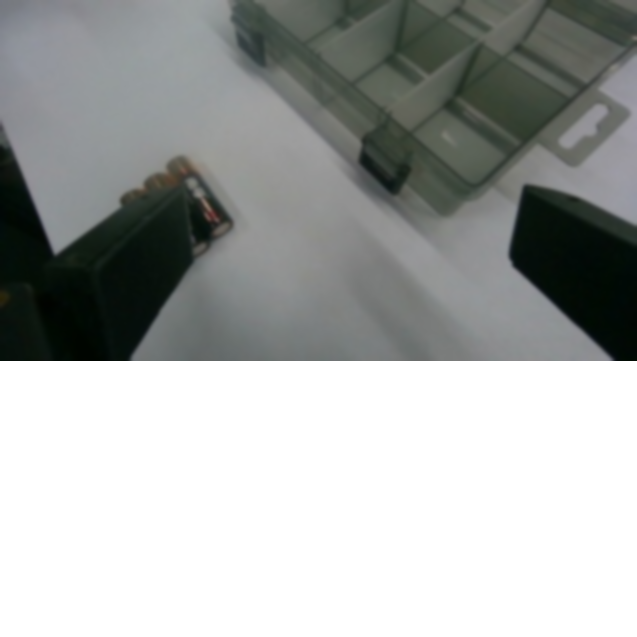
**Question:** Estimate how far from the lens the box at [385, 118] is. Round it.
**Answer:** 14 cm

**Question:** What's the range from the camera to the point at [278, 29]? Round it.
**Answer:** 17 cm

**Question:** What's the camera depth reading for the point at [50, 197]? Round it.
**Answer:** 19 cm

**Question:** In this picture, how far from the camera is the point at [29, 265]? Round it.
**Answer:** 19 cm

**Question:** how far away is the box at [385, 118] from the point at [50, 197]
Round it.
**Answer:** 20 cm

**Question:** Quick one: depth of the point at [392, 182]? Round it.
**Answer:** 16 cm

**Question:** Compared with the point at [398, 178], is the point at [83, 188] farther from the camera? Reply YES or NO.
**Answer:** YES

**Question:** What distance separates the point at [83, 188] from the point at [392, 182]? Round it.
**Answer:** 18 cm

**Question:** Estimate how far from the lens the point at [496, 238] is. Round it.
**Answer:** 16 cm

